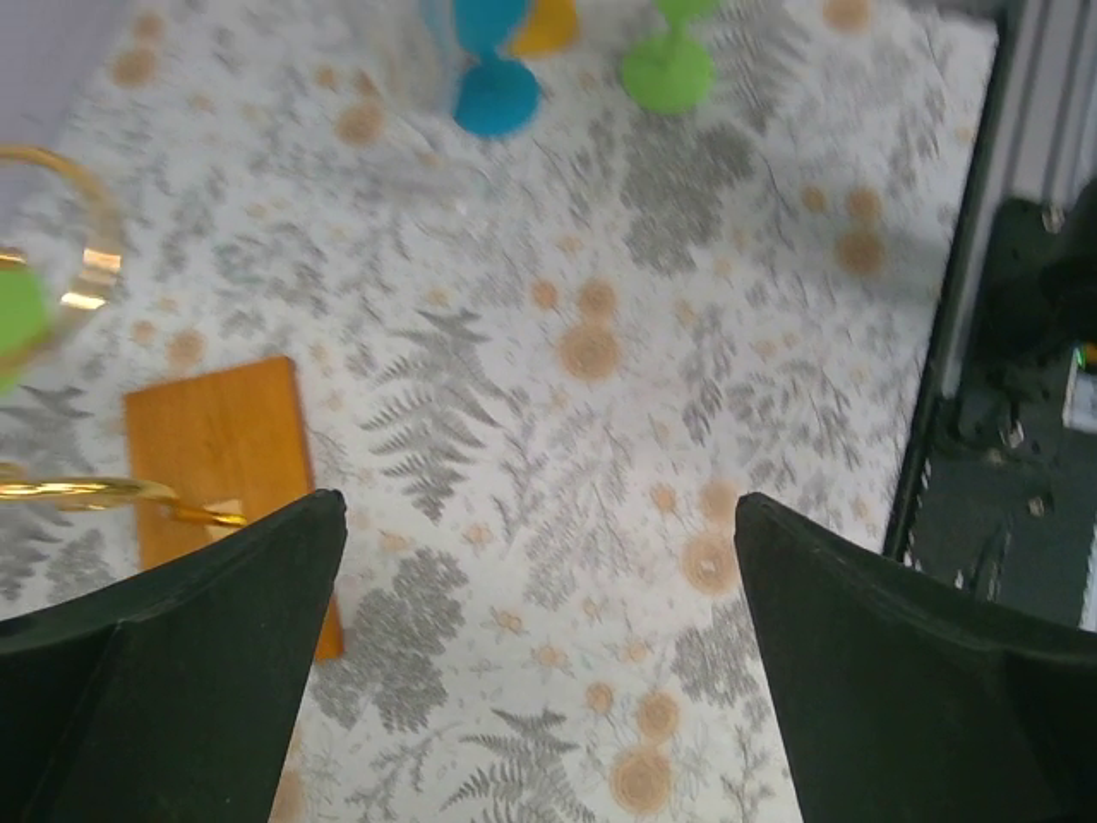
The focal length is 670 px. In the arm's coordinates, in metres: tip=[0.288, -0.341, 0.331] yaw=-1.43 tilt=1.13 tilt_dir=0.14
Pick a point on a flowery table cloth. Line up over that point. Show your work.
Flowery table cloth: at (676, 316)
Going straight down, the gripper lands at: (545, 566)
Gap right in the image ≈ 0.096 m
Gap up in the image ≈ 0.180 m
Image right, in the arm's axes = (cos(yaw), sin(yaw)) = (cos(-1.43), sin(-1.43)) = (0.140, -0.990)
Image up, in the arm's axes = (-sin(yaw), cos(yaw)) = (0.990, 0.140)
Move = gap right × image right + gap up × image up = 0.096 × (0.140, -0.990) + 0.180 × (0.990, 0.140) = (0.192, -0.070) m
Goal = tip + move = (0.288, -0.341) + (0.192, -0.070) = (0.480, -0.411) m
Distance to move = √(0.192² + (-0.070)²) = 0.204 m
Lined up before moving (within 0.02 m)? 0.204 ≥ 0.02, so no
